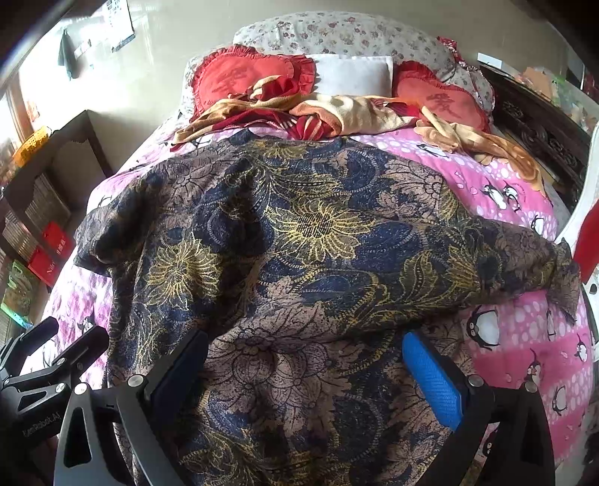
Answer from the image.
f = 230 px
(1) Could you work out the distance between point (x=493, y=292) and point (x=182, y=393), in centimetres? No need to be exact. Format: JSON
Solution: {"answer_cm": 27}
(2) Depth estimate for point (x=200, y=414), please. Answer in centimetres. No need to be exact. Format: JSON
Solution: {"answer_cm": 15}
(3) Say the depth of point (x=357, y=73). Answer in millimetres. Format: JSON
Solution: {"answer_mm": 530}
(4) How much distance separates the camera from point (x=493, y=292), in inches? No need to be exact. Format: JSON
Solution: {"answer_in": 7}
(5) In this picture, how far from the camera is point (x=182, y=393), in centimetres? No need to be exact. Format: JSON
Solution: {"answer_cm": 8}
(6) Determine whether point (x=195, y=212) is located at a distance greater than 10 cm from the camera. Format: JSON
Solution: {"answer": true}
